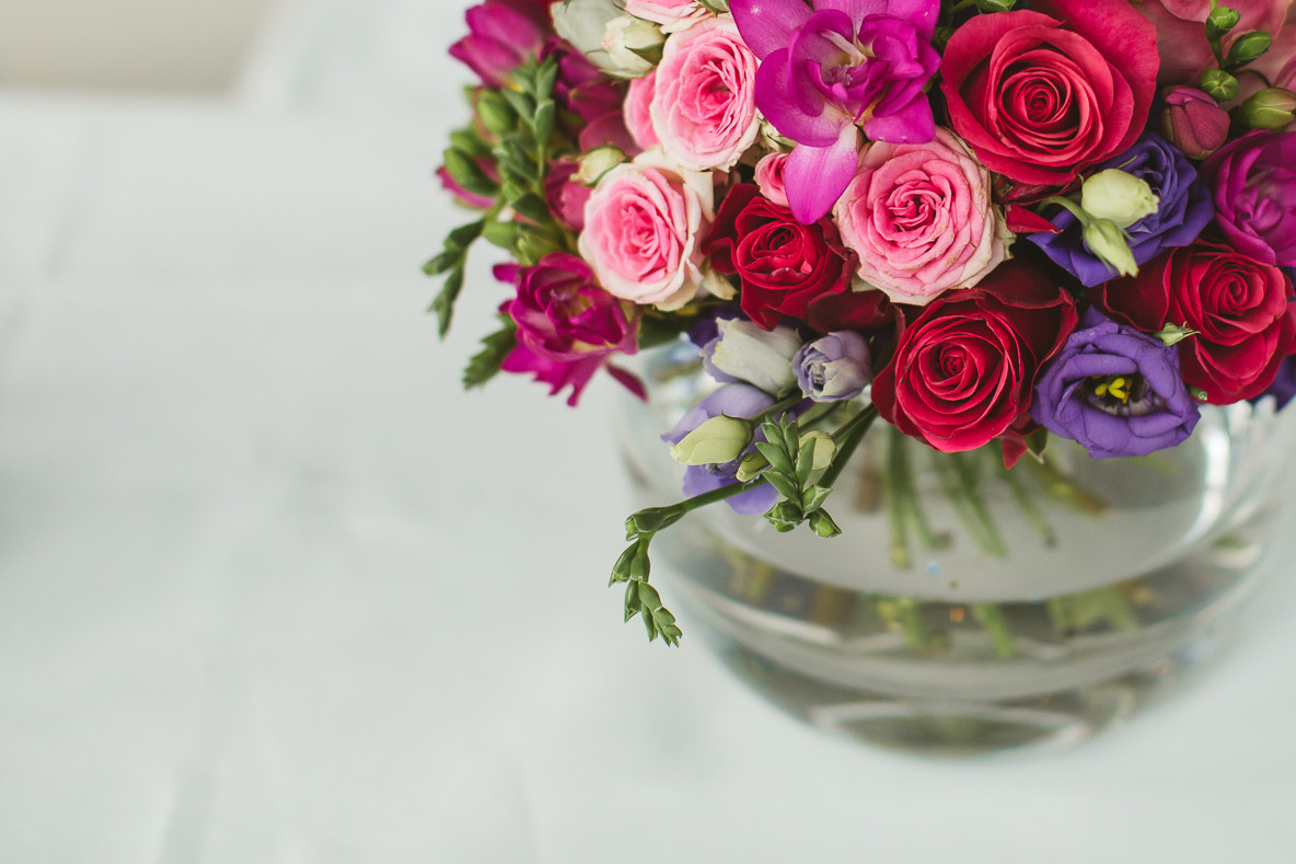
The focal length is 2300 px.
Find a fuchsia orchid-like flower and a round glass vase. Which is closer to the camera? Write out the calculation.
Fuchsia orchid-like flower: at (840, 71), depth ≈ 55.1 cm
Round glass vase: at (971, 575), depth ≈ 63.9 cm
Comparison: 55.1 < 63.9
Answer: fuchsia orchid-like flower
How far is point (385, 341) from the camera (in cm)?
82.7
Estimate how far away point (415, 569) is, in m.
0.740
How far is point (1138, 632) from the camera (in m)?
0.652
